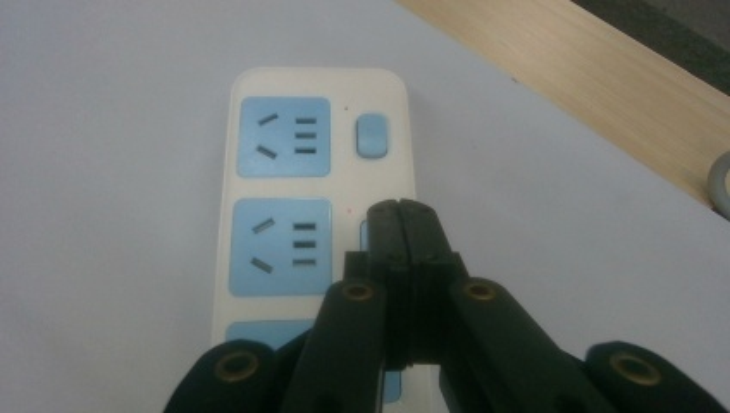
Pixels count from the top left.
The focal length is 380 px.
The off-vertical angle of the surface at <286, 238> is 89 degrees.
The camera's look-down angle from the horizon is 72 degrees.
